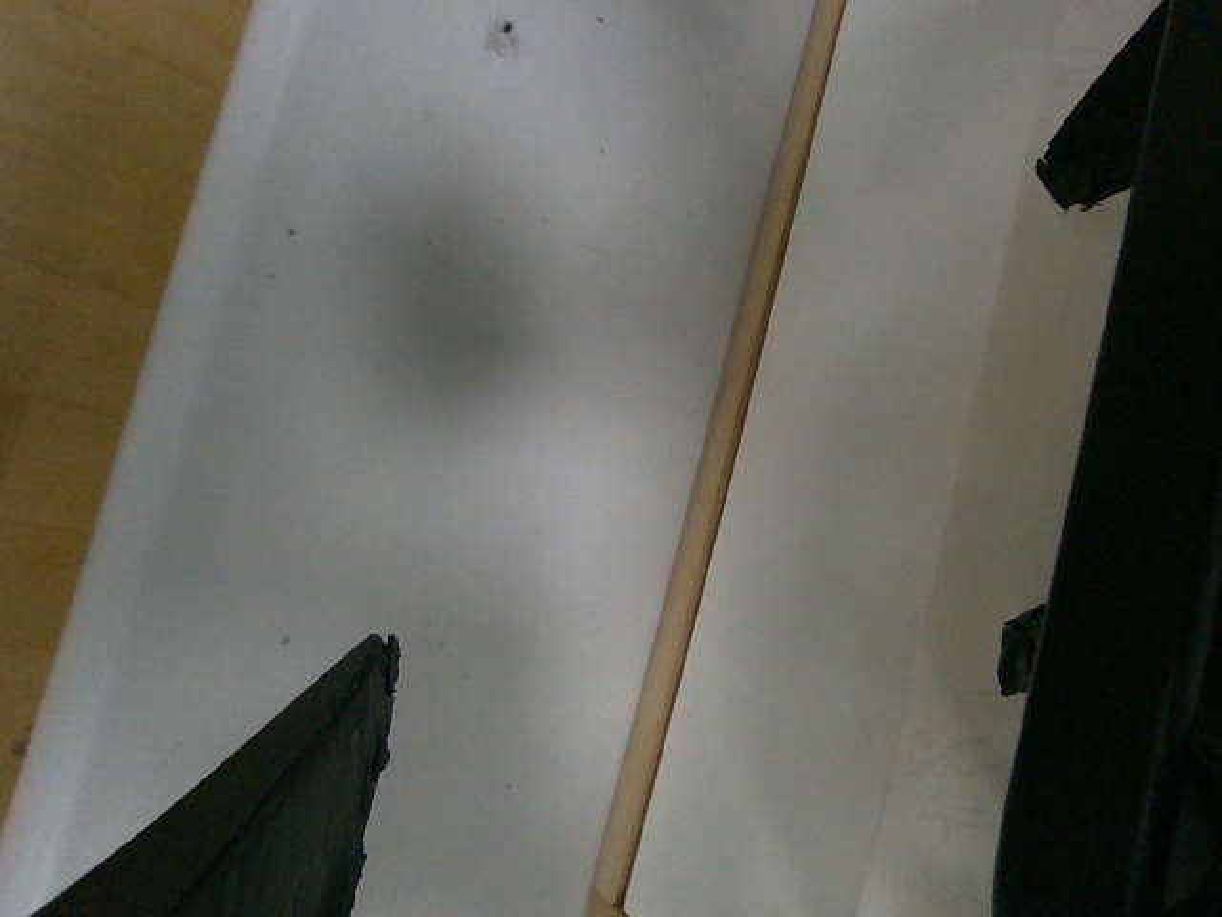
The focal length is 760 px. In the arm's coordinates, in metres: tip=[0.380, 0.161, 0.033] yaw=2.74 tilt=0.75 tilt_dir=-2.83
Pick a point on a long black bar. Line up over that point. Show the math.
Long black bar: pixel (1117, 554)
Spot straight below the gripper: (365, 520)
Error right in the picture: about 0.020 m
Error up in the picture: about 0.016 m (as if seen from straight overhead; perspective puts the point's pixel below the landing spot)
Picture right, in the arm's axes = (cos(yaw), sin(yaw)) = (cos(2.74), sin(2.74)) = (-0.920, 0.391)
Picture up, in the arm's axes = (-sin(yaw), cos(yaw)) = (-0.391, -0.920)
Move = error right * picture right + error up * picture up = 0.020 * (-0.920, 0.391) + 0.016 * (-0.391, -0.920) = (-0.025, -0.007) m
Target = tip + move = (0.380, 0.161) + (-0.025, -0.007) = (0.355, 0.154) m
Distance to move = sqrt((-0.025)^2 + (-0.007)^2) = 0.026 m
Lined up already (within 0.02 m)? 0.026 >= 0.02, so no
